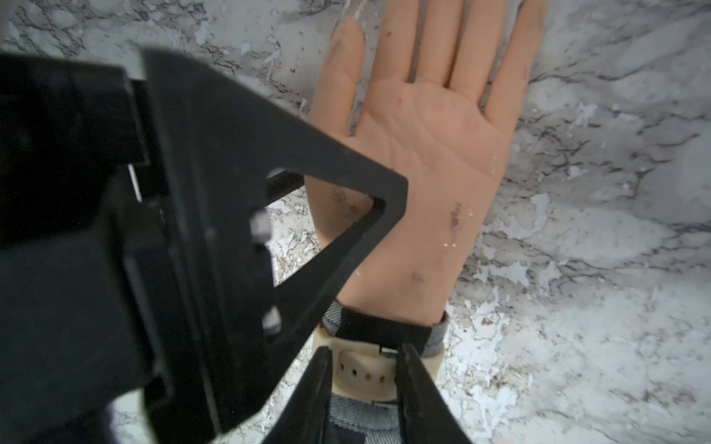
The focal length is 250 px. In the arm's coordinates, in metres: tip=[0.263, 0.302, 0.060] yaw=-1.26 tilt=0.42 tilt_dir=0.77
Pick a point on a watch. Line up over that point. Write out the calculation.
Watch: pixel (357, 386)
Going straight down, the gripper lands at: (376, 302)
Offset right in the picture ~ 0.000 m
Offset up in the picture ~ -0.009 m
Picture right, in the arm's axes = (cos(yaw), sin(yaw)) = (cos(-1.26), sin(-1.26)) = (0.306, -0.952)
Picture up, in the arm's axes = (-sin(yaw), cos(yaw)) = (0.952, 0.306)
Move = offset right * picture right + offset up * picture up = 0.000 * (0.306, -0.952) + (-0.009) * (0.952, 0.306) = (-0.009, -0.003) m
New position = tip + move = (0.263, 0.302) + (-0.009, -0.003) = (0.254, 0.299) m
Distance to move = sqrt((-0.009)**2 + (-0.003)**2) = 0.009 m
Lined up already (within 0.02 m)? 0.009 < 0.02, so yes
